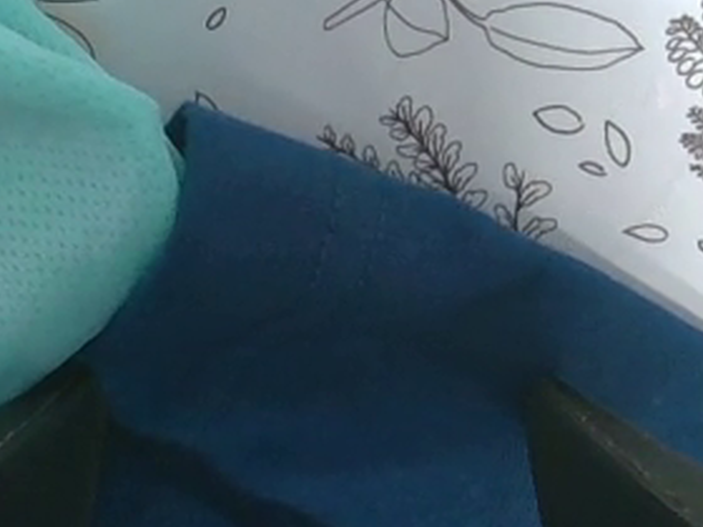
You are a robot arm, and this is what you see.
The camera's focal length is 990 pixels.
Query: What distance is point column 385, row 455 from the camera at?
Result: It's 15.3 centimetres away.
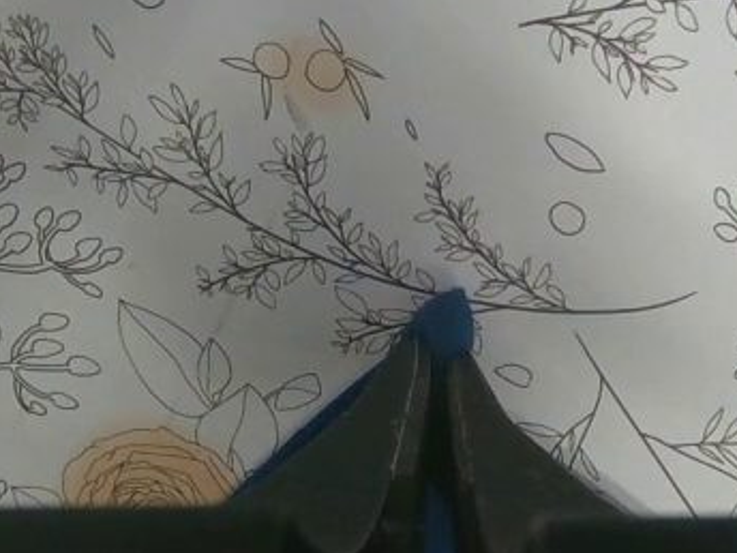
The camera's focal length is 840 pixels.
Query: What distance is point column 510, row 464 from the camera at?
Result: It's 9.1 centimetres away.
